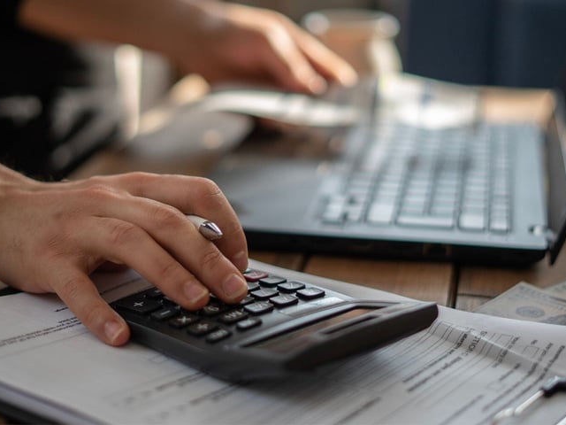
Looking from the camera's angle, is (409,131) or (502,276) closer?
(502,276)

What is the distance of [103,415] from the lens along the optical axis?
0.42 metres

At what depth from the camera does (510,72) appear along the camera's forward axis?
2.32 m

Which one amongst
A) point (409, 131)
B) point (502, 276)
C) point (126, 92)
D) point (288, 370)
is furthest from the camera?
point (126, 92)

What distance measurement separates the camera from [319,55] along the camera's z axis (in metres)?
1.22

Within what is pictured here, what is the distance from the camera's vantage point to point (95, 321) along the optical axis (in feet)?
1.71

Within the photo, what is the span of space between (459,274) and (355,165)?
0.27 meters

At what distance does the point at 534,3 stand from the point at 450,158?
1.41 metres

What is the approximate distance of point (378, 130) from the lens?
1.07 m

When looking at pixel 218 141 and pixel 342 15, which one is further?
pixel 342 15

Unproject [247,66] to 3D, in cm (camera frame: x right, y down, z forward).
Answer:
(-6, -22, 123)

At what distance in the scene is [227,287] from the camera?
20.6 inches

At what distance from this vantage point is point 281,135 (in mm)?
1051

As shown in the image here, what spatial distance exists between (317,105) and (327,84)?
86mm

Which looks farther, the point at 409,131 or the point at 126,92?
the point at 126,92

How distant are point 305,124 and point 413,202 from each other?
0.32m

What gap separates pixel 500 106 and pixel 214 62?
0.47 metres

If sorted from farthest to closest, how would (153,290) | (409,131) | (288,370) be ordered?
(409,131) → (153,290) → (288,370)

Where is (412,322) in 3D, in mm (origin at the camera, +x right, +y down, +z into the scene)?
(80, 68, 494)

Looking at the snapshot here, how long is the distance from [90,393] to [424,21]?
236cm

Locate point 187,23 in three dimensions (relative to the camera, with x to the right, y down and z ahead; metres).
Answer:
(-0.15, -0.29, 1.24)

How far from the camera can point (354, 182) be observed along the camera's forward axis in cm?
85

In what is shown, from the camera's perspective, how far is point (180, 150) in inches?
41.7
